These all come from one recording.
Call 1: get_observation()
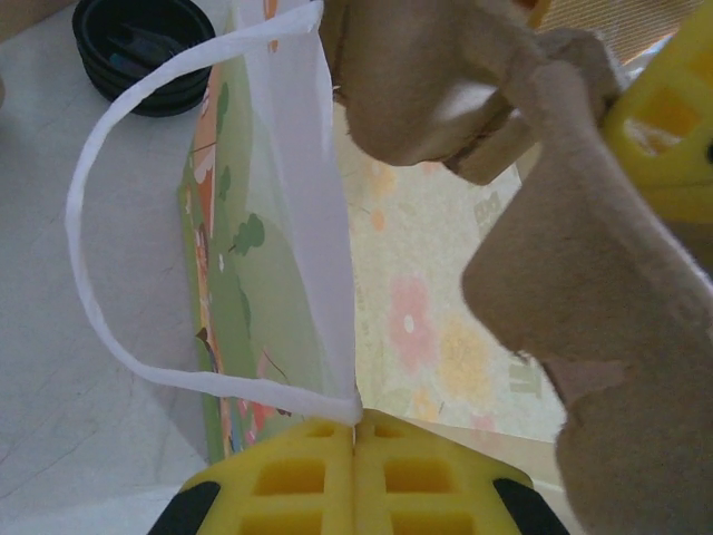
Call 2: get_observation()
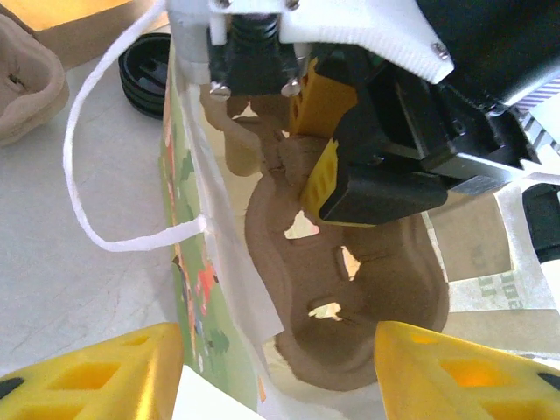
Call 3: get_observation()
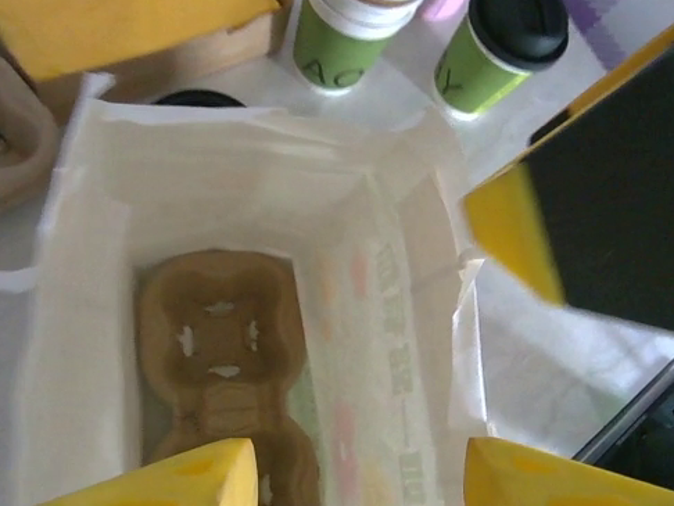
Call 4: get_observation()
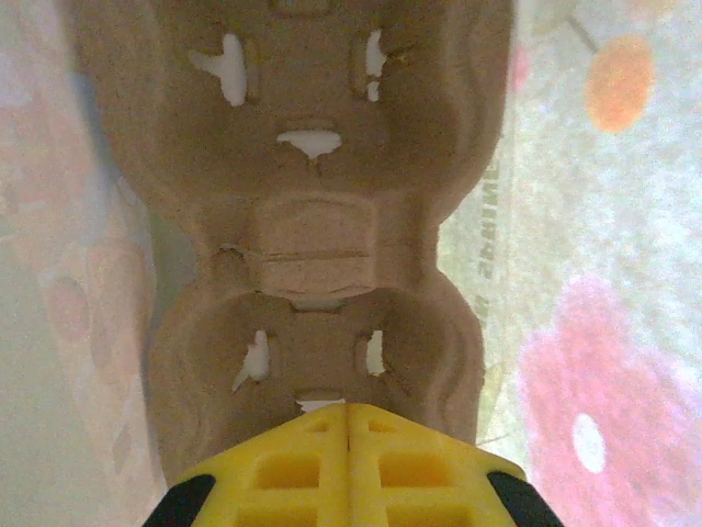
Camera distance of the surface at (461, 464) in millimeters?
65 millimetres
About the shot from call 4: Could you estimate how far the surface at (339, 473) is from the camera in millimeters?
63 millimetres
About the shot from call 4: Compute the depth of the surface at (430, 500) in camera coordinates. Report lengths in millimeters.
57 millimetres
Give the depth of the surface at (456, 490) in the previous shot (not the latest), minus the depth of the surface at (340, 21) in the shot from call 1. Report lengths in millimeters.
91 millimetres
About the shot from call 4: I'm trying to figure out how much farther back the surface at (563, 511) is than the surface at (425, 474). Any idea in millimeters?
162 millimetres
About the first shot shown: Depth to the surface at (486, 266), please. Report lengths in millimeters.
83 millimetres
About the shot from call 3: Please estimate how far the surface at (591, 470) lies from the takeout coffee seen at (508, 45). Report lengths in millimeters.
407 millimetres
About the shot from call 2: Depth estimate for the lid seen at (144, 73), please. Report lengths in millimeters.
355 millimetres
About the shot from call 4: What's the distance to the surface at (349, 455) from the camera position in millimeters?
69 millimetres
